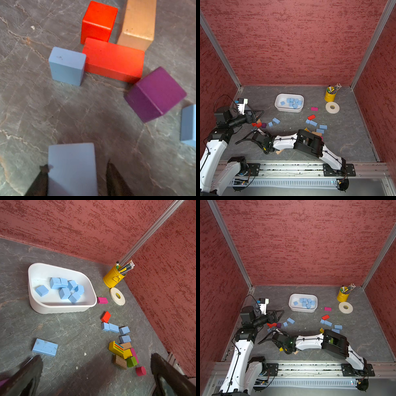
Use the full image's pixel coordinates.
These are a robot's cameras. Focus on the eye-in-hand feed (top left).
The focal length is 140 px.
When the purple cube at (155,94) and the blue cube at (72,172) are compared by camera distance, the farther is the purple cube.
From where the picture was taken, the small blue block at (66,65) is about 10.5 centimetres away.
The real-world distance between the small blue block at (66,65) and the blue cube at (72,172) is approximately 7.1 centimetres.
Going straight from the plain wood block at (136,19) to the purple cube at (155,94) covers 7.2 centimetres.
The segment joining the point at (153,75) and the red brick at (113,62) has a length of 3.6 centimetres.
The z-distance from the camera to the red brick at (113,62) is 13.2 centimetres.
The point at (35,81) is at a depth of 12.7 centimetres.
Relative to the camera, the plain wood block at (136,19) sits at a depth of 13.6 centimetres.
